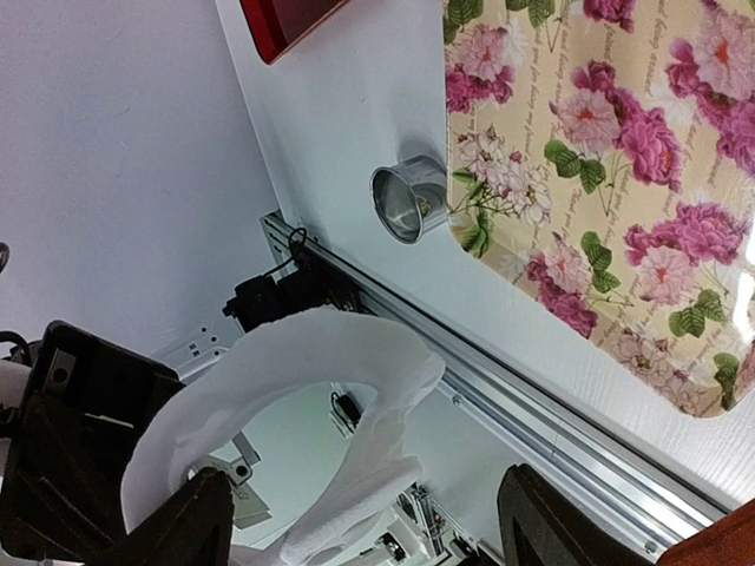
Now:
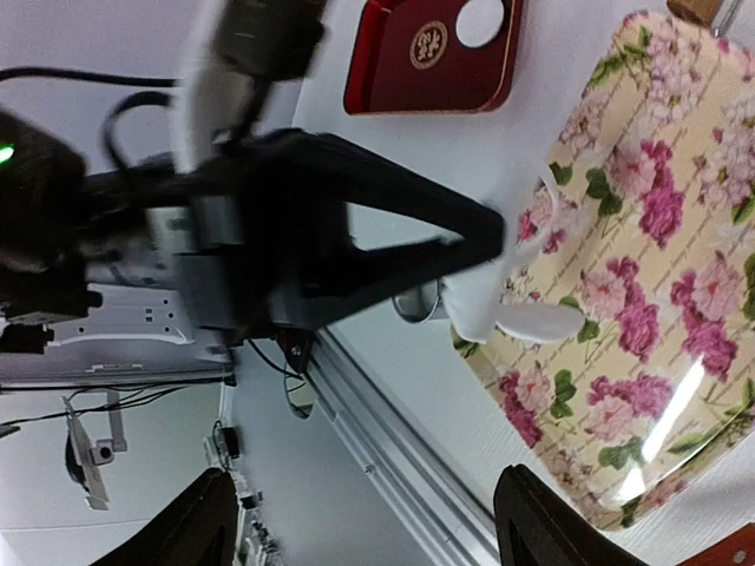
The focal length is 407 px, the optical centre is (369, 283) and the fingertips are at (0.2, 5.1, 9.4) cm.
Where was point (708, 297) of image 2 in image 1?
[722, 69]
